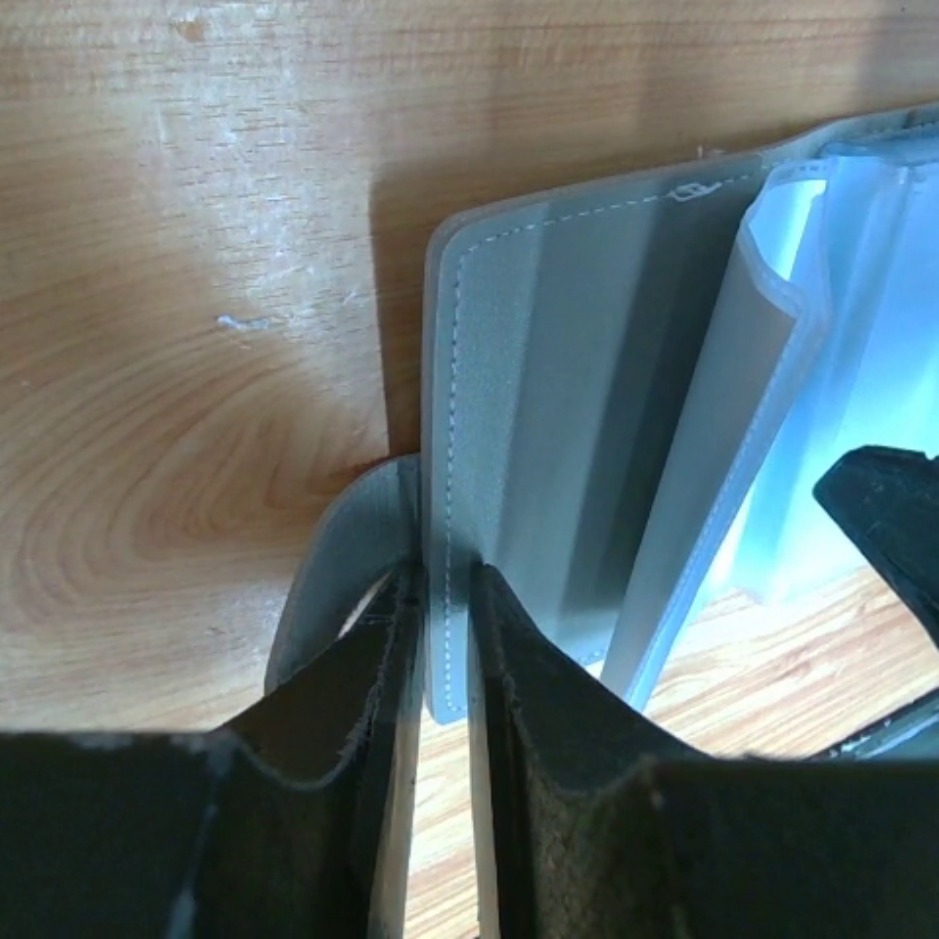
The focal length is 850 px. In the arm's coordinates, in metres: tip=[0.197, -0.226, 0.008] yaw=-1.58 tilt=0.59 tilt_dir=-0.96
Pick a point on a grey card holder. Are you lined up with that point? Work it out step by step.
Grey card holder: at (670, 304)
Spot straight below the gripper: (432, 563)
Error right in the picture: about 0.037 m
Error up in the picture: about 0.046 m
Picture right, in the arm's axes = (cos(yaw), sin(yaw)) = (cos(-1.58), sin(-1.58)) = (-0.009, -1.000)
Picture up, in the arm's axes = (-sin(yaw), cos(yaw)) = (1.000, -0.009)
Move = error right * picture right + error up * picture up = 0.037 * (-0.009, -1.000) + 0.046 * (1.000, -0.009) = (0.046, -0.037) m
New position = tip + move = (0.197, -0.226) + (0.046, -0.037) = (0.243, -0.263) m
Distance to move = sqrt(0.046^2 + (-0.037)^2) = 0.059 m
Lined up (within 0.02 m)? 0.059 >= 0.02, so no
